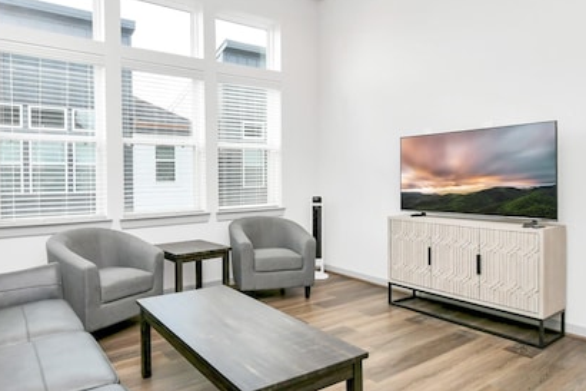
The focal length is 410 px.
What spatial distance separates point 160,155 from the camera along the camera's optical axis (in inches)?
160

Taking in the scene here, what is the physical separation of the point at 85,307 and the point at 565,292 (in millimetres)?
3583

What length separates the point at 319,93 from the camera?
5.34m

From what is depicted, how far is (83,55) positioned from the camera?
11.3 feet

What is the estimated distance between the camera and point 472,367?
2856 millimetres

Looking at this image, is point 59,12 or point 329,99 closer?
point 59,12

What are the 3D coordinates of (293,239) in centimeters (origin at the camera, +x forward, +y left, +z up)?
(441, 2, -46)

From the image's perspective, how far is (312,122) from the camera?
17.5 ft

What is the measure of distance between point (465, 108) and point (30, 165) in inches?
155

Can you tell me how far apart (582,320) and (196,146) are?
3612mm

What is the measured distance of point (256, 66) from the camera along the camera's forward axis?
4.86 metres

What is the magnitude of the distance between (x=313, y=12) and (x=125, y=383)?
4.70 metres

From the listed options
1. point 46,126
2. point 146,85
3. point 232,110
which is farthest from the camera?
point 232,110

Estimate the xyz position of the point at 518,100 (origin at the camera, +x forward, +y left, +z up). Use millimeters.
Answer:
(3685, -1830, 794)

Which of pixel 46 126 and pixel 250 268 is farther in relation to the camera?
pixel 250 268

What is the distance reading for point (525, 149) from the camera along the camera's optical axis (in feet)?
11.3

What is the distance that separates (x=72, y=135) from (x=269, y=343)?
273cm

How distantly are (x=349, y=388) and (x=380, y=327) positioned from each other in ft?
5.55

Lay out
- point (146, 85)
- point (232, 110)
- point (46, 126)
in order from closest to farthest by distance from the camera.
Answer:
point (46, 126), point (146, 85), point (232, 110)

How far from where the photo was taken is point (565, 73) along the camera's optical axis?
344 cm

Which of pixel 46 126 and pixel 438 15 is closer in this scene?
pixel 46 126

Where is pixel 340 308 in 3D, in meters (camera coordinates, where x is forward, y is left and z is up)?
(3.92, -0.41, -1.03)

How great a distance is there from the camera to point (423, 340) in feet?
10.7
